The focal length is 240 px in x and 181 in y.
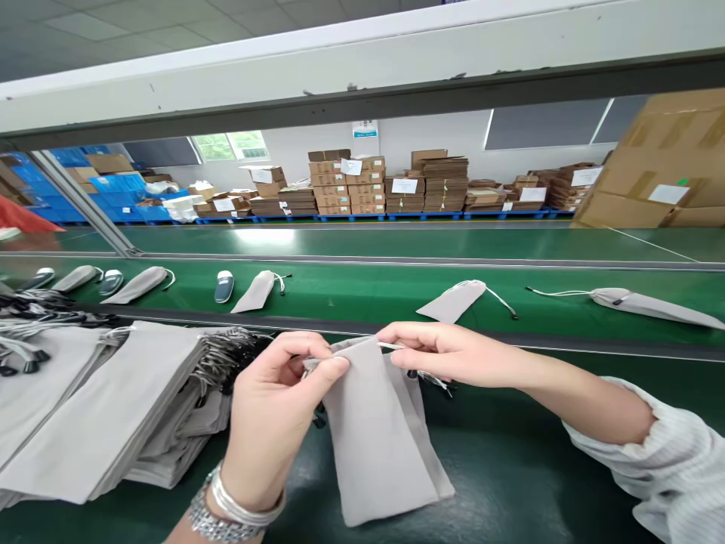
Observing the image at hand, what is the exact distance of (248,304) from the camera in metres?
0.56

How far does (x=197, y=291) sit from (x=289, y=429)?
66.2 cm

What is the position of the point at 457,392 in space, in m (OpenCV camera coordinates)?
(0.134, 0.228, 0.336)

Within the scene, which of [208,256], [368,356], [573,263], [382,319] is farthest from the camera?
[208,256]

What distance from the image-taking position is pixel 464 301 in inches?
19.19

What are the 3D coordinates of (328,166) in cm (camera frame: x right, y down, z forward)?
(-43.6, -176.4, 302.4)

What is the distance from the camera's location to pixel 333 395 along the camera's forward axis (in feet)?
0.67

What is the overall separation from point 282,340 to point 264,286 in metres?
0.45

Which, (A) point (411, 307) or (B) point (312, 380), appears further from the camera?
(A) point (411, 307)

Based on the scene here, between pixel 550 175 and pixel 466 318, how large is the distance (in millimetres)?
4418

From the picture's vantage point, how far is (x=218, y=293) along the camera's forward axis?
0.60 m

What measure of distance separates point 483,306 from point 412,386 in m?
0.30

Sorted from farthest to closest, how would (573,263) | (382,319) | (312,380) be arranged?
(573,263) > (382,319) > (312,380)

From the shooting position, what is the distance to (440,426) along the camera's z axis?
1.053ft

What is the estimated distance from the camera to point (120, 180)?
3.91m

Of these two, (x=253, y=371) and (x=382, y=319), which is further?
(x=382, y=319)

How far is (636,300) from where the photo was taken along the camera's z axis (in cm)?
47.0

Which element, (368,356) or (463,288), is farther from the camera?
(463,288)

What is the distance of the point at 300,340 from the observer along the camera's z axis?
0.20m

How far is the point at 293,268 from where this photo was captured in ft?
2.45

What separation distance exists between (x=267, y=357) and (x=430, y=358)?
5.24 inches

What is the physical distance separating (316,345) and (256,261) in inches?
28.51

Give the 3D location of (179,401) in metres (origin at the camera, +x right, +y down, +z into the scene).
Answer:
(-0.221, 0.207, 0.284)
